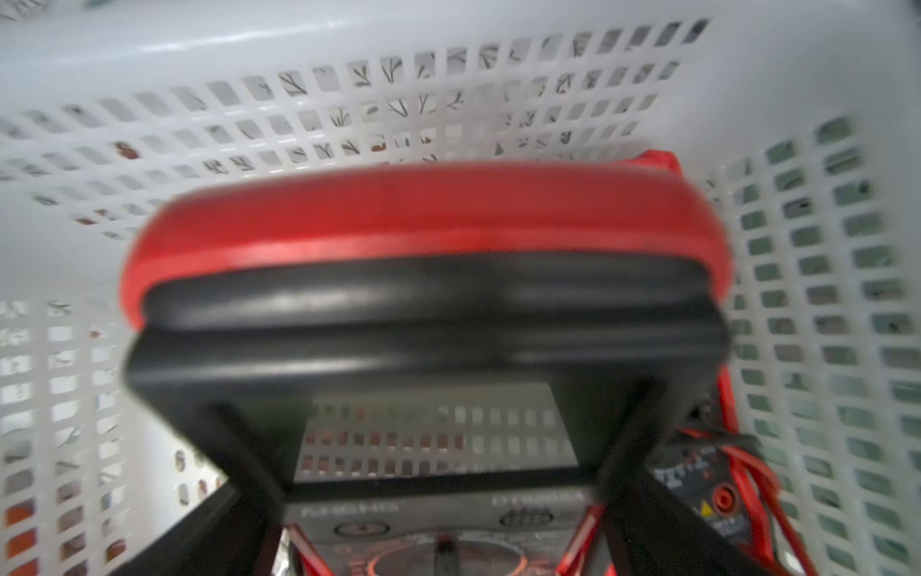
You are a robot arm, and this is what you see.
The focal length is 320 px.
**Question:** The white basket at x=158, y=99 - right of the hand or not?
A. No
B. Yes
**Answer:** A. No

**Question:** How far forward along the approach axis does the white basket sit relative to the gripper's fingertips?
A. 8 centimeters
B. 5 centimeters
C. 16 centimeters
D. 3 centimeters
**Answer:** B. 5 centimeters

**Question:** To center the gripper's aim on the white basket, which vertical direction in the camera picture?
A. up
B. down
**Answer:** A. up

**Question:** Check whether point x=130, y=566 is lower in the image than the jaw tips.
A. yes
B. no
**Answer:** A. yes

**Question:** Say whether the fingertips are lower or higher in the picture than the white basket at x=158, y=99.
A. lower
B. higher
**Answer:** A. lower

